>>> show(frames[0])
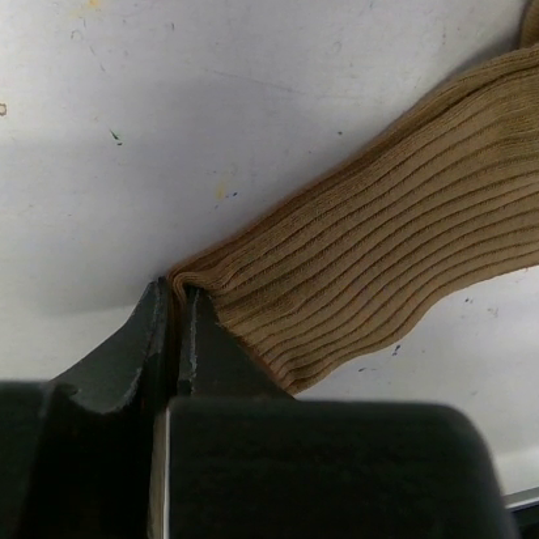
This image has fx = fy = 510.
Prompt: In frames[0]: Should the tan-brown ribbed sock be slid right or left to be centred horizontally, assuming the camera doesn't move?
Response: left

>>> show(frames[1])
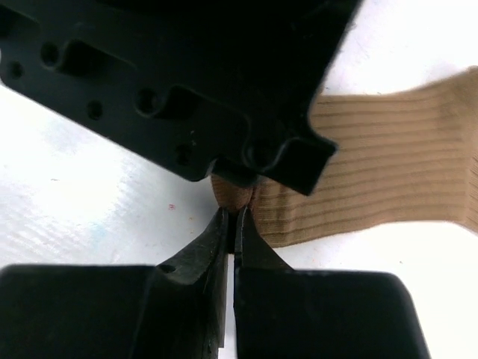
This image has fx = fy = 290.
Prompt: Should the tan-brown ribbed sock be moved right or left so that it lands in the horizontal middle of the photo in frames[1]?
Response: left

